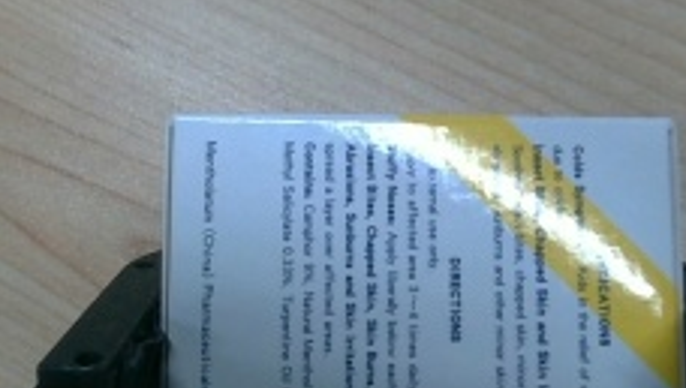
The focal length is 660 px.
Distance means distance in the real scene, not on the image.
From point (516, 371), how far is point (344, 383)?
18 mm

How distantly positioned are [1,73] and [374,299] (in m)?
0.097

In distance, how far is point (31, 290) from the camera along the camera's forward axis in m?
0.119

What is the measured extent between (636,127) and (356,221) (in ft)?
0.102

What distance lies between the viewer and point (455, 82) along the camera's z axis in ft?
0.427

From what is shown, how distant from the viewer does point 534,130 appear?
70 mm

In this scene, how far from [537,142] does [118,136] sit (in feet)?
0.277

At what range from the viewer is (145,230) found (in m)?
0.122

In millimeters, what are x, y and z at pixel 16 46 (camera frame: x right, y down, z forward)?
(-63, -28, 128)

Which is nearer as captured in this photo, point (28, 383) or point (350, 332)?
point (350, 332)

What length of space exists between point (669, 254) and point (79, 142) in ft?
0.337

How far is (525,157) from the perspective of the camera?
0.227ft

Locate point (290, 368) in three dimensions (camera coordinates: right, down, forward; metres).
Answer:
(-0.005, 0.018, 0.067)

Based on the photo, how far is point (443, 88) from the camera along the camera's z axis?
0.426 feet

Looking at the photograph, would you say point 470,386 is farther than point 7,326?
No

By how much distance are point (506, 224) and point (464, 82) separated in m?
0.067

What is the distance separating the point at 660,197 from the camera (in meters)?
0.069

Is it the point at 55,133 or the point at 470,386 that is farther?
the point at 55,133

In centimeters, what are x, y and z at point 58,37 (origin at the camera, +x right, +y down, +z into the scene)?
(-5.5, -3.0, 12.9)

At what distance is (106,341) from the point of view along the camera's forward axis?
0.215 ft

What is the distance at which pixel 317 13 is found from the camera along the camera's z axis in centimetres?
13.2
